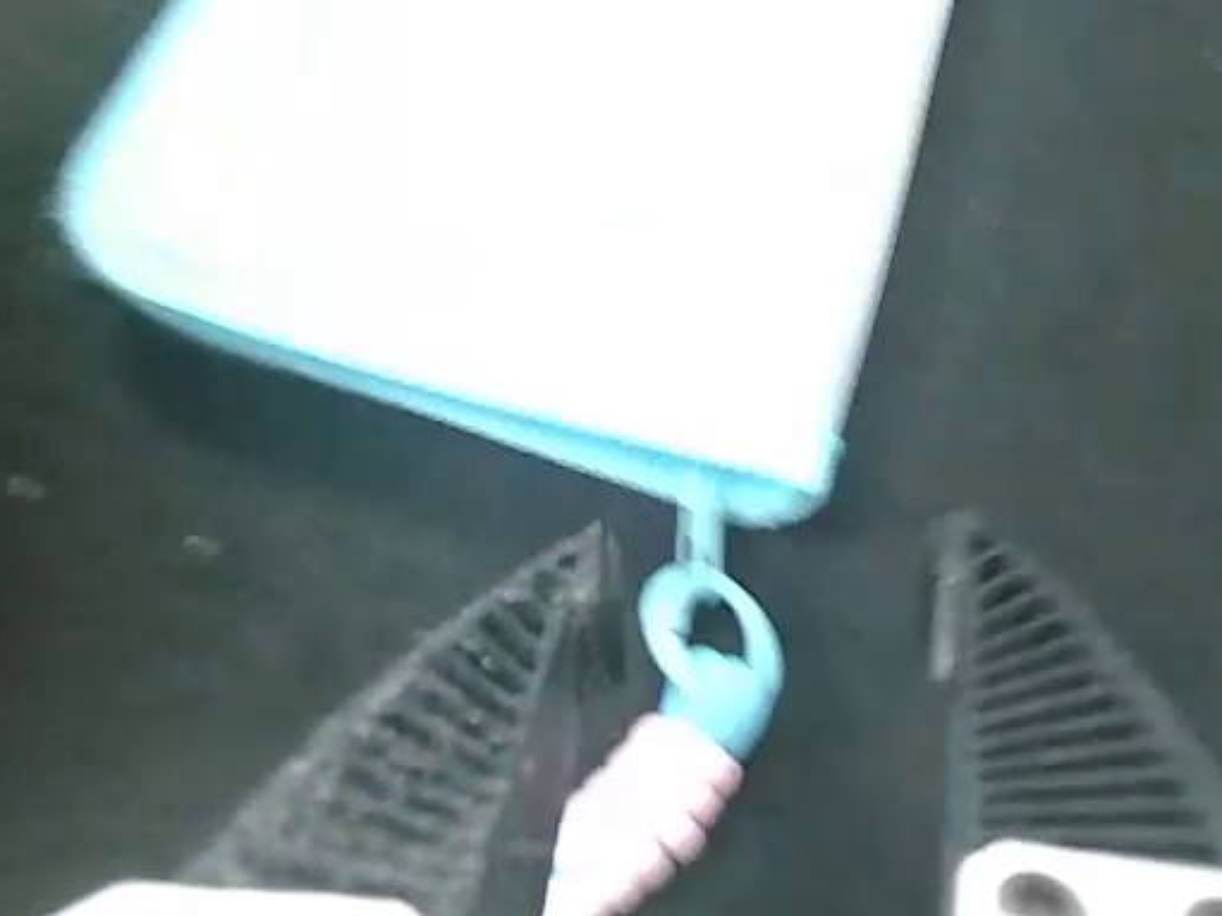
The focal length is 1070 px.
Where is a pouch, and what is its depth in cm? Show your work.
Pixel: (548, 137)
Opposite edges: (166, 7), (903, 195)
Size in pixels = sqrt((903 - 166)**2 + (195 - 7)**2) = 761 px
True size ~ 13.9 cm
Depth = focal length * true size / size in pixels = 1070 * 13.9 / 761 = 19.5 cm
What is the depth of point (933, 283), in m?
0.200
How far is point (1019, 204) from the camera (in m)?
0.210
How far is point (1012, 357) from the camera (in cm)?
19.7
